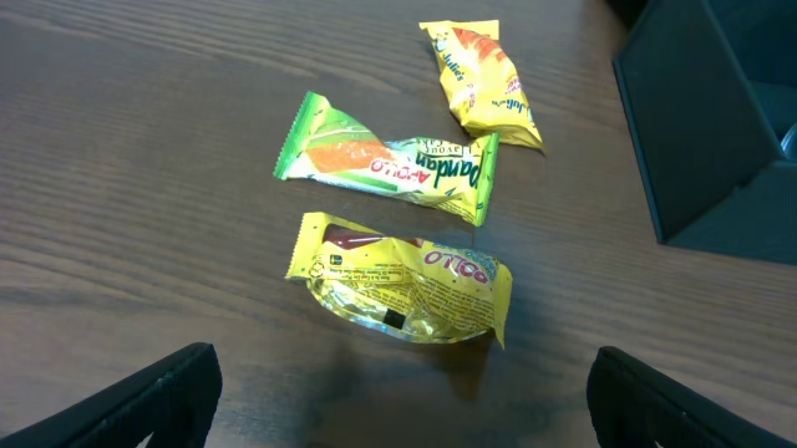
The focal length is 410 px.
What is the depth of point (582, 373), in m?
0.195
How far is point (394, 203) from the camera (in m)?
0.237
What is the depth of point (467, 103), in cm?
25.9
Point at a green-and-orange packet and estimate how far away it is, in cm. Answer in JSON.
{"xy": [430, 172], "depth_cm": 22.3}
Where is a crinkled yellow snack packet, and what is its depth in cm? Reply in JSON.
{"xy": [421, 290], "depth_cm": 18.4}
